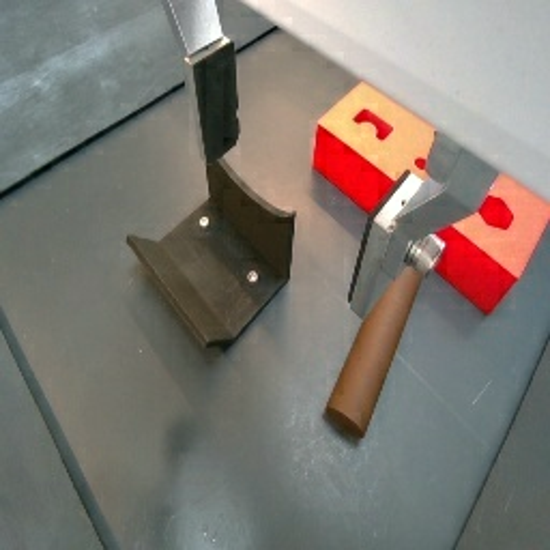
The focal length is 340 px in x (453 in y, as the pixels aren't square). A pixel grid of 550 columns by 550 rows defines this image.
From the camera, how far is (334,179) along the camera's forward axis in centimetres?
40.1

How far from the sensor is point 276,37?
555mm

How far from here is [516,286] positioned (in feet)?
1.127

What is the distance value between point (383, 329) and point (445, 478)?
98mm

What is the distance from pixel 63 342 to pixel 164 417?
0.115 metres

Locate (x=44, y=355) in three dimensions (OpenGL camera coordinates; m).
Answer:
(-0.205, -0.055, -0.302)

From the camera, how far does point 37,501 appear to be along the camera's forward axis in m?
0.229

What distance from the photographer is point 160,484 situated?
0.848 ft

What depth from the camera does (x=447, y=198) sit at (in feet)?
0.294

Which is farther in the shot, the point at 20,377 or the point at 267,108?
the point at 267,108

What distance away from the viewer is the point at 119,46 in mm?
441

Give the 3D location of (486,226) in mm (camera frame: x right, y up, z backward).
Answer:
(206, 34, -313)

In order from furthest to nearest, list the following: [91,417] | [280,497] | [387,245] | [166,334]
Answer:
[166,334] > [91,417] > [280,497] > [387,245]

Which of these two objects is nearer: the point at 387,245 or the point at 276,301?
the point at 387,245

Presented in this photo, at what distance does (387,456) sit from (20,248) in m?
0.394

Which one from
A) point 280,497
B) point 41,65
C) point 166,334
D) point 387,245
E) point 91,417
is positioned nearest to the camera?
point 387,245

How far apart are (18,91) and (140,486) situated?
0.369m

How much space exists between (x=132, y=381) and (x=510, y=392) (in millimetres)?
335

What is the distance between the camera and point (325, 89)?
49.2 centimetres

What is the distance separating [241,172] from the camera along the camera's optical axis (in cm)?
41.2

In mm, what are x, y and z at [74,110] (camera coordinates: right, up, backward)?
(-244, 155, -417)

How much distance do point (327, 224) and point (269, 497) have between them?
0.720 ft
